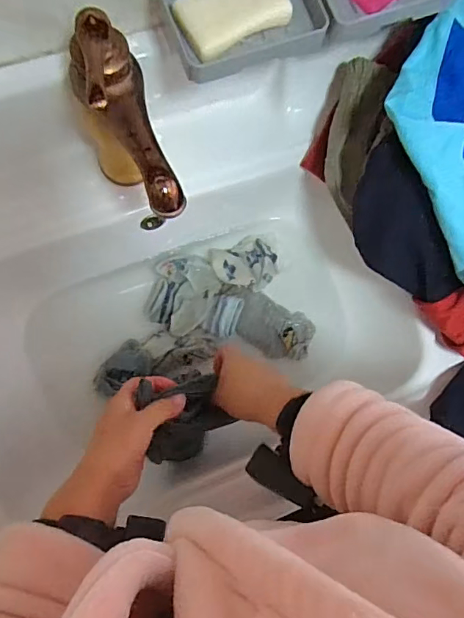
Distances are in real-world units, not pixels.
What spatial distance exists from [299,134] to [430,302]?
0.865 ft

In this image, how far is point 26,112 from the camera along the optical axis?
1.710 ft

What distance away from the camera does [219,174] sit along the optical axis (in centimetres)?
63.2

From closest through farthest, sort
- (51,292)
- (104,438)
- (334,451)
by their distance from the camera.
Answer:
(334,451) → (104,438) → (51,292)

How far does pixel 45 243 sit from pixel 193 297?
190mm

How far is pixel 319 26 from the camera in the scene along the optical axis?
1.475ft

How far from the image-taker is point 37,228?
1.857 feet

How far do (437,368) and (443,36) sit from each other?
13.29 inches

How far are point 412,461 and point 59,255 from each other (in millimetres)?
457

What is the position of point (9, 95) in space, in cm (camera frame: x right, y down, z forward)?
(-21.3, -20.3, 50.8)

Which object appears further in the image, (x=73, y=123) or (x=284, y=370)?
(x=284, y=370)

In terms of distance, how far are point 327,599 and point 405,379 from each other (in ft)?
1.369

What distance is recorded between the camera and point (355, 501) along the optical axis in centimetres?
32.8

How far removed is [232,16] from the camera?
1.419 ft

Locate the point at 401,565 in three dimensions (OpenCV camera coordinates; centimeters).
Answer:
(8.2, 12.4, 21.3)

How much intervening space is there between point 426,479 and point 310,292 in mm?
398

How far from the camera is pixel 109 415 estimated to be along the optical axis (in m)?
0.436

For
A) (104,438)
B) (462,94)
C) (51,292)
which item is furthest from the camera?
(51,292)

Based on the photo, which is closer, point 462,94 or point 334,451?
point 334,451

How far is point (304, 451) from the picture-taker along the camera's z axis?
367mm

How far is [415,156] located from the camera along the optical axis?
44.8cm

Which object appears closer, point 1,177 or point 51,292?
point 1,177

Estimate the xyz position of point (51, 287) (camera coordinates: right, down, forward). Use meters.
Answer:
(-0.214, -0.023, 0.599)
